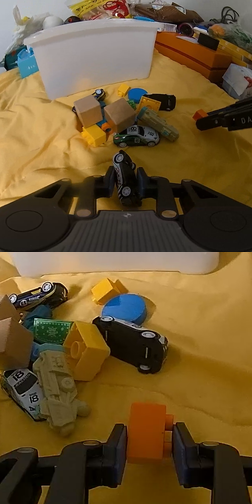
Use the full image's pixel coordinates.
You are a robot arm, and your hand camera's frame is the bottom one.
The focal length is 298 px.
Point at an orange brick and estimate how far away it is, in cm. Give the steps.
Pixel: (146, 433)
Edge pixels: (147, 463), (152, 403)
Apparent size = sqrt((152 - 147)**2 + (463 - 403)**2) = 60 px
Actual size ~ 2.9 cm
Depth = focal length * actual size / apparent size = 298 * 2.9 / 60 = 14.4 cm
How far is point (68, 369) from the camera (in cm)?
20.2
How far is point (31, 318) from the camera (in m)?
0.253
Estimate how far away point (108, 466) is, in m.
0.092
